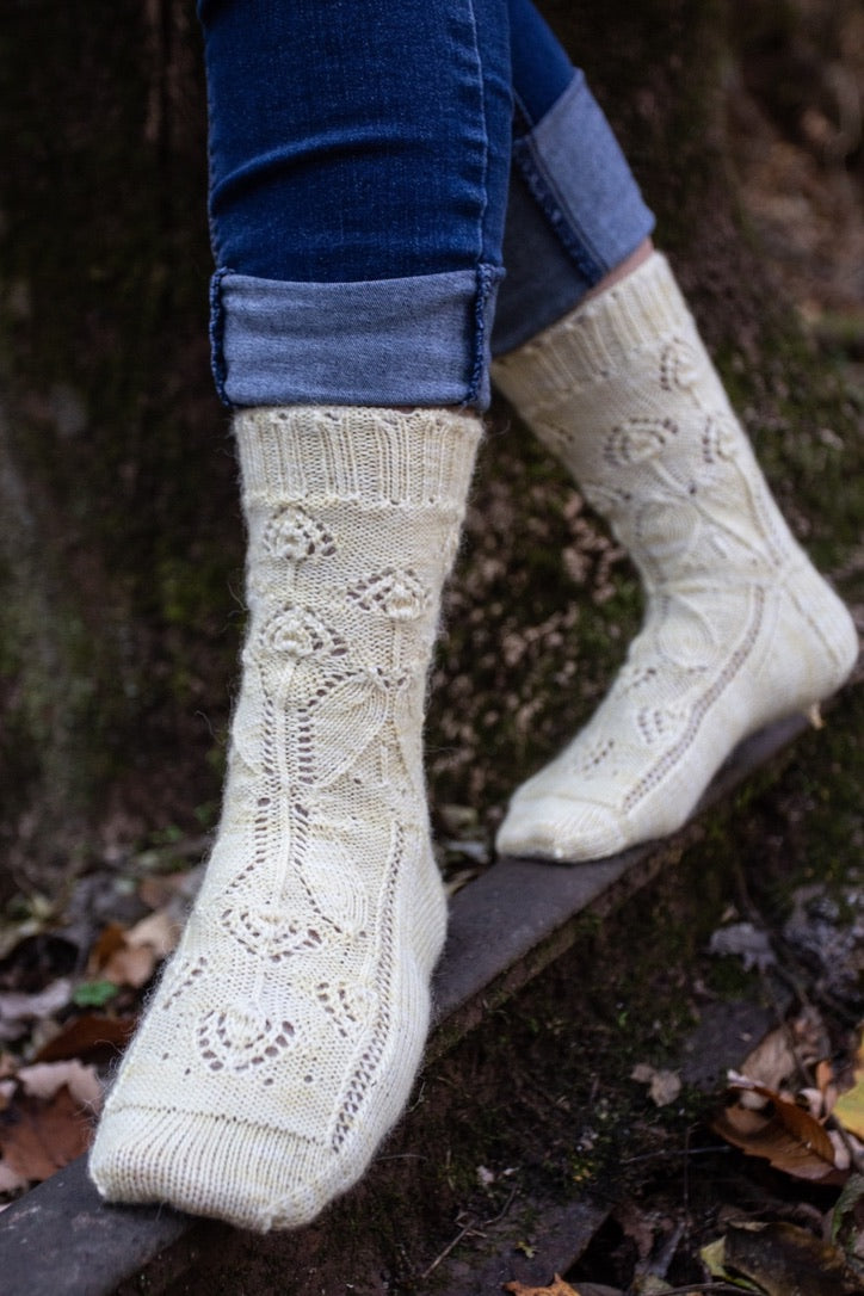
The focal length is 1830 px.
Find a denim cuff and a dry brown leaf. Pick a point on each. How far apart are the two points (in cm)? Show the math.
Denim cuff: pixel (352, 340), depth ~ 73.1 cm
Dry brown leaf: pixel (777, 1134), depth ~ 79.9 cm
Gap in the image plane ~ 38.1 cm
Depth gap = 79.9 - 73.1 = 6.8 cm
Total distance = sqrt(gap in the image plane**2 + depth gap**2) = sqrt(38.1**2 + 6.8**2) = 38.7 cm
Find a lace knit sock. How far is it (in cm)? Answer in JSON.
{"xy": [304, 841], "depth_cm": 74.9}
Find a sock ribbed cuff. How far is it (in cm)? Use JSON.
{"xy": [358, 455], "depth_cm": 74.0}
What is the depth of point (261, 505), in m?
0.761
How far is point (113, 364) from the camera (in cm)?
115.9
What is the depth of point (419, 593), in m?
0.770
